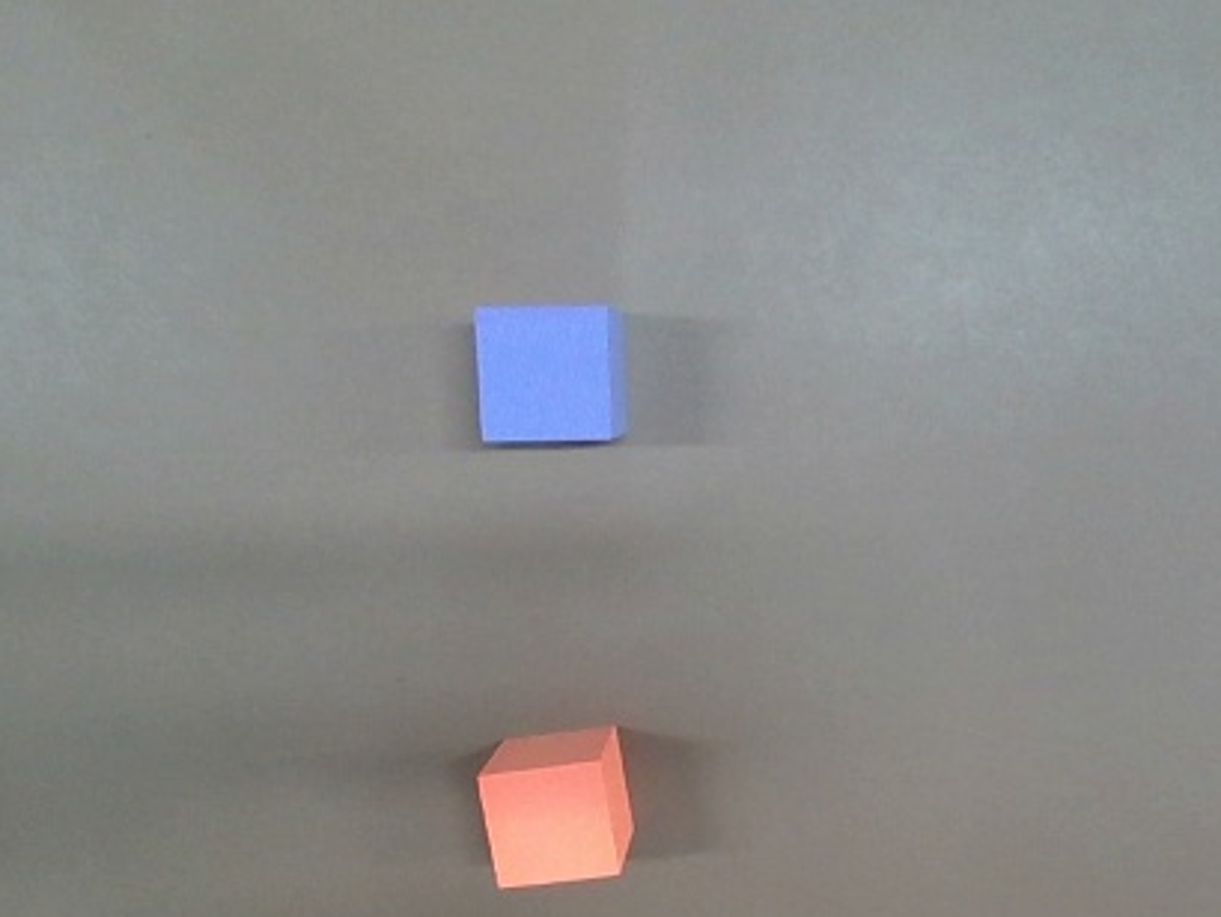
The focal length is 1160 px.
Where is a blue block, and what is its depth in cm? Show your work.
Location: (555, 385)
Endpoints: (480, 375), (623, 375)
Span in the image = 623 - 480 = 143 px
Real span ≈ 6.4 cm
Distance from the camera = focal length · real span / span in the image = 1160 · 6.4 / 143 = 51.9 cm
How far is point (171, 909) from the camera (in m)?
0.65
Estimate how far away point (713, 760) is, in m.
0.62
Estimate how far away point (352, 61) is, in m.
0.55
